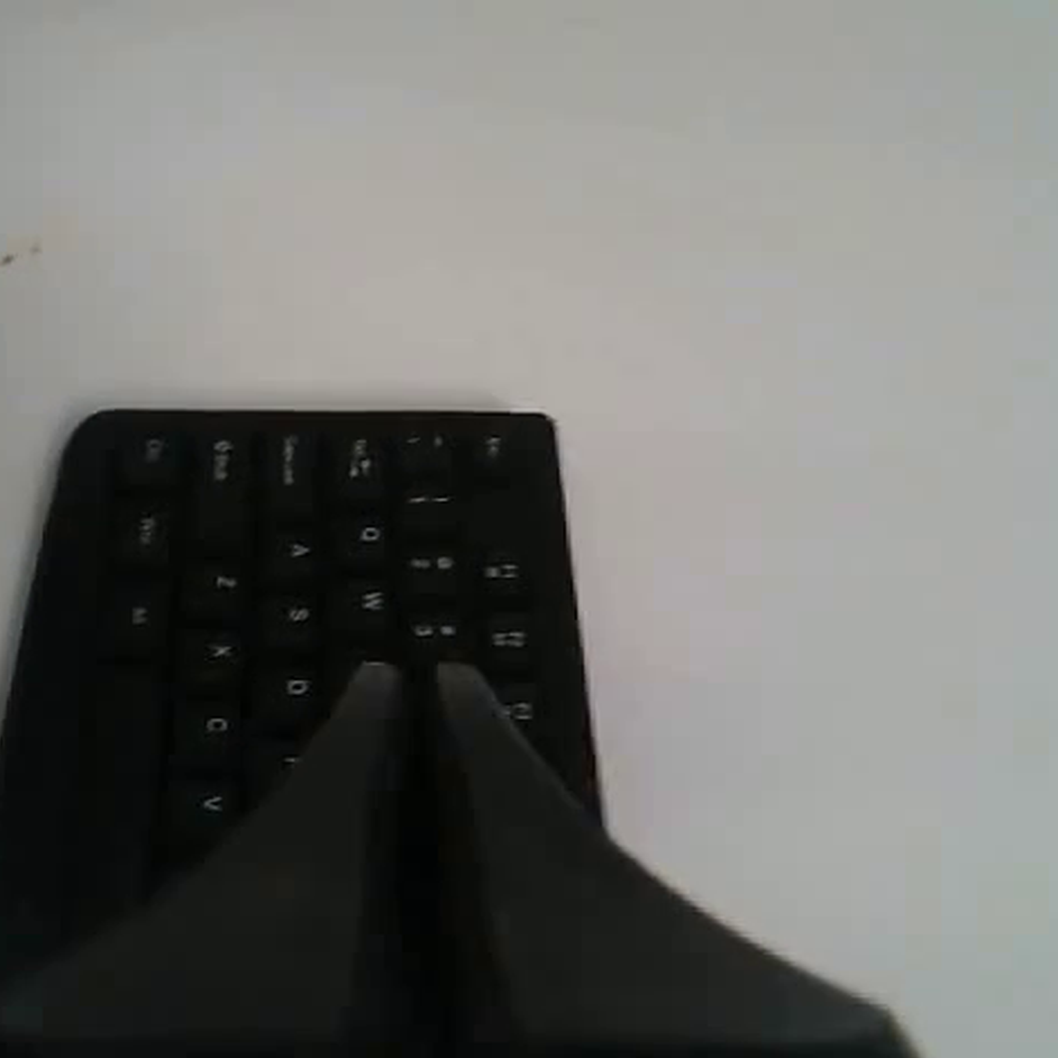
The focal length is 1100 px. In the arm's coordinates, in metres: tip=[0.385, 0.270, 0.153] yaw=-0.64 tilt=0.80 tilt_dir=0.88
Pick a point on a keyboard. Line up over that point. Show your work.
Keyboard: at (275, 562)
Going straight down, the gripper lands at: (354, 921)
Error right in the image ≈ -0.024 m
Error up in the image ≈ 0.086 m
Image right, in the arm's axes = (cos(yaw), sin(yaw)) = (cos(-0.64), sin(-0.64)) = (0.802, -0.597)
Image up, in the arm's axes = (-sin(yaw), cos(yaw)) = (0.597, 0.802)
Move = error right × image right + error up × image up = -0.024 × (0.802, -0.597) + 0.086 × (0.597, 0.802) = (0.032, 0.083) m
Goal = tip + move = (0.385, 0.270) + (0.032, 0.083) = (0.417, 0.353) m
Distance to move = √(0.032² + 0.083²) = 0.089 m
Already lined up (within 0.02 m)? 0.089 ≥ 0.02, so no
